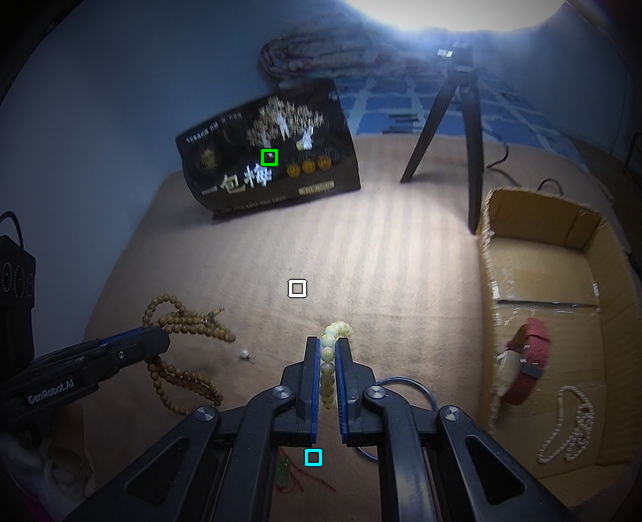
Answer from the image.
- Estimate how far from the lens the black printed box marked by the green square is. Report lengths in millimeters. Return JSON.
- {"result_mm": 279}
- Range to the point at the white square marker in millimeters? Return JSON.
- {"result_mm": 253}
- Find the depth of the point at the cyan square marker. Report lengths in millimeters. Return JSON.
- {"result_mm": 161}
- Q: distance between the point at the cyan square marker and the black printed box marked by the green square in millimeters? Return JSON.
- {"result_mm": 326}
